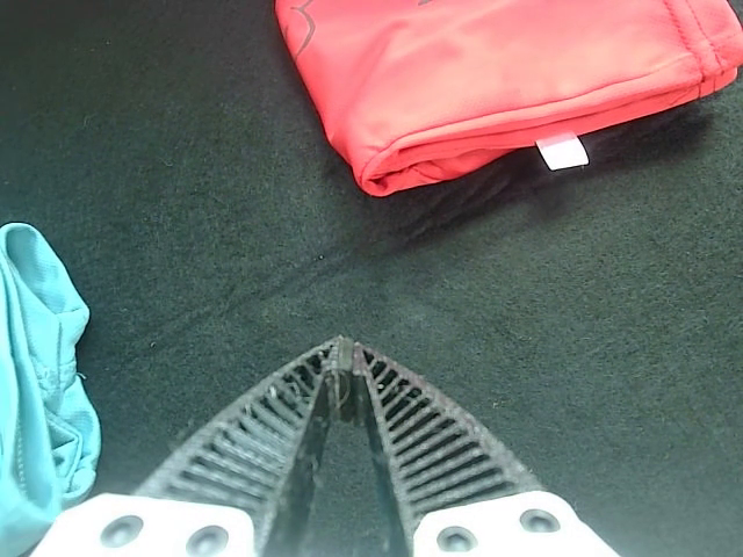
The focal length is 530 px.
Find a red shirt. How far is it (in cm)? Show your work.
Position in the image: (488, 81)
Edges: (310, 98), (700, 98)
Apparent size = 700 - 310 = 390 px
Actual size ~ 14.9 cm
Depth = focal length * actual size / apparent size = 530 * 14.9 / 390 = 20.2 cm
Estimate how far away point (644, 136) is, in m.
0.207
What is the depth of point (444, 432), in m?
0.098
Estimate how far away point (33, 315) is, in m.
0.205
